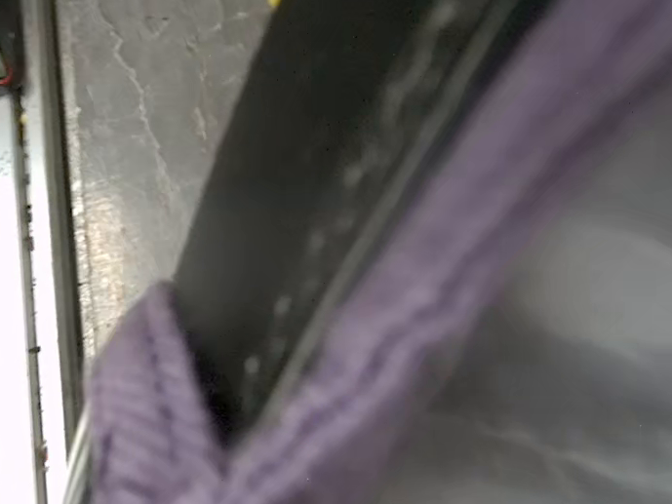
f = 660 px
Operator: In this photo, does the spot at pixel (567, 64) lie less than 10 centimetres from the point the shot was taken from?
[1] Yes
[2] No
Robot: 1
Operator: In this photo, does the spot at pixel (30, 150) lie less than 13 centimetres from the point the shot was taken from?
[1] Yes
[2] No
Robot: 2
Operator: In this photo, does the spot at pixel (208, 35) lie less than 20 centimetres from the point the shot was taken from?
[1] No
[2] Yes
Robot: 1
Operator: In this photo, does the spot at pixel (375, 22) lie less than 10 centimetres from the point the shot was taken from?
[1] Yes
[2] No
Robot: 1
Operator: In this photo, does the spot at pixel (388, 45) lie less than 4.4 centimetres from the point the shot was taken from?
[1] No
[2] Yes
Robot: 1
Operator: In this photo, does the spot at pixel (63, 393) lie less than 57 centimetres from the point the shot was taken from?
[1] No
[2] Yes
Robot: 2
